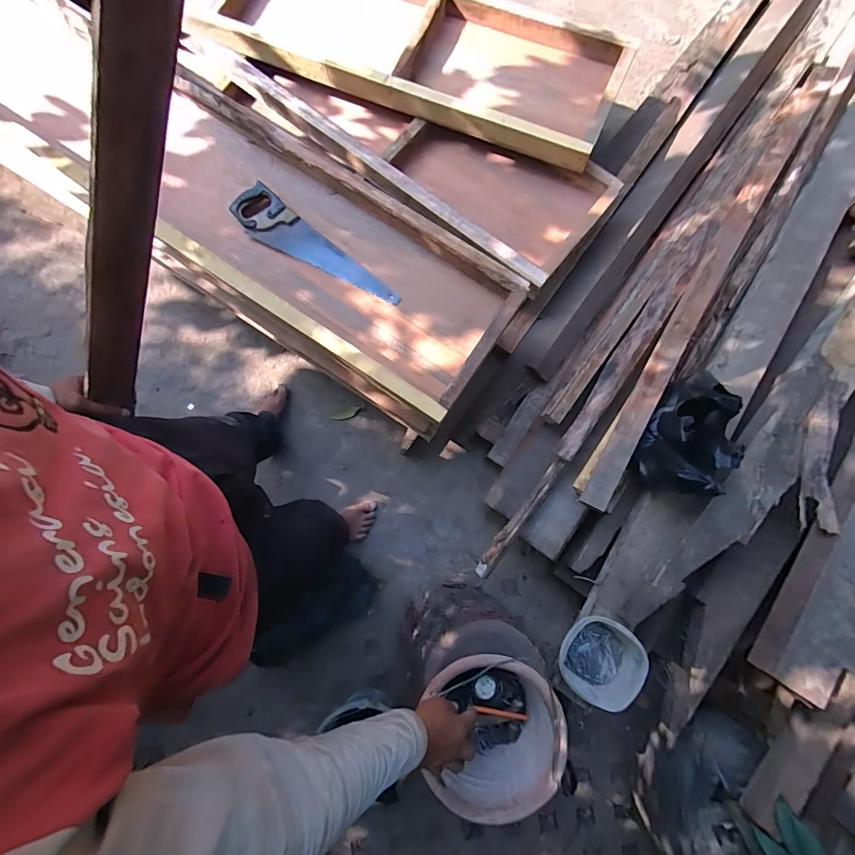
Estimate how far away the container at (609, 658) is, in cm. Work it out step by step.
Edges: (565, 634), (641, 691)
Actual size ~ 21.6 cm
Apparent size = sqrt((641 - 565)**2 + (691 - 634)**2) = 95 px
Focal length ~ 400 px
Depth = focal length * actual size / apparent size = 400 * 21.6 / 95 = 90.9 cm
